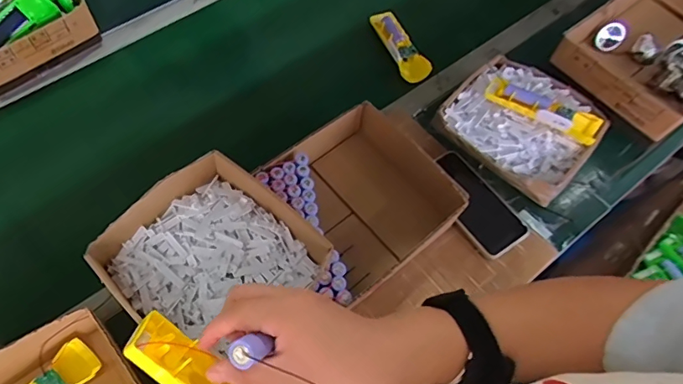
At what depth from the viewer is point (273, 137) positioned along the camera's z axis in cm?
135.2

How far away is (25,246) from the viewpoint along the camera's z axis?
0.937 m

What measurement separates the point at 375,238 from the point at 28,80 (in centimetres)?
64.6

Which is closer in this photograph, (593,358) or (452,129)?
(593,358)

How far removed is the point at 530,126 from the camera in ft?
2.404

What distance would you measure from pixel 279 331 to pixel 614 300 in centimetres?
23.0

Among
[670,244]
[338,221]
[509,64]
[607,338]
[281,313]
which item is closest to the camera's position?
[281,313]

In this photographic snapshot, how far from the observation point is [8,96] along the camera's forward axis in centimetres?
77.0

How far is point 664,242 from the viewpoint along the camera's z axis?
90.9cm

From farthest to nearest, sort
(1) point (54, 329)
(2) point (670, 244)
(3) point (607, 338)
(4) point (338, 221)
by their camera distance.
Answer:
(2) point (670, 244), (4) point (338, 221), (1) point (54, 329), (3) point (607, 338)

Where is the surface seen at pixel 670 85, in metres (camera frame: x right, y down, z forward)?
(0.516, -0.167, 0.830)

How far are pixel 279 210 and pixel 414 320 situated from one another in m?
0.258

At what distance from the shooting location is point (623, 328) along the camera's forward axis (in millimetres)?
326

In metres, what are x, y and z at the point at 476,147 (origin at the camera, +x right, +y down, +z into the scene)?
(0.193, -0.064, 0.725)

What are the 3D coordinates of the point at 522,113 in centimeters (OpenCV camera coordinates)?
(25.9, -11.2, 73.3)

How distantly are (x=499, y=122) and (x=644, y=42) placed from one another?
0.315m

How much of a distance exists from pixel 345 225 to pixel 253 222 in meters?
0.163

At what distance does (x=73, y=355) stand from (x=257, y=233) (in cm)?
27.0

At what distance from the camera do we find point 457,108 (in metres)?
0.756

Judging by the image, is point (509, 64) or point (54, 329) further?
point (509, 64)

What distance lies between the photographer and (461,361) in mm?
314

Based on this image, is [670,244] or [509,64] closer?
[509,64]

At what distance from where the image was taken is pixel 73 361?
539mm
